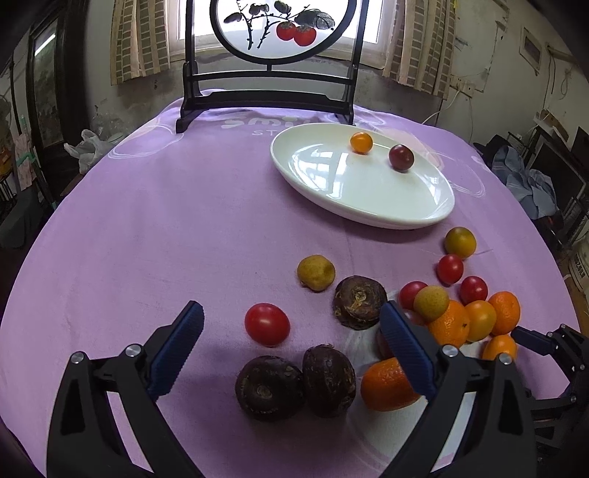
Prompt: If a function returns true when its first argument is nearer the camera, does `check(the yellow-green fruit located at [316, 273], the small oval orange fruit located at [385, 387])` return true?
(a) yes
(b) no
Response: b

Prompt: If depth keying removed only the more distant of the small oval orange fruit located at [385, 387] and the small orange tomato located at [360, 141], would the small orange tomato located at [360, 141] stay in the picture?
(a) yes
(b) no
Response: b

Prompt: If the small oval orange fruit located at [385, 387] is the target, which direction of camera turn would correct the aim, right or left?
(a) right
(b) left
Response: a

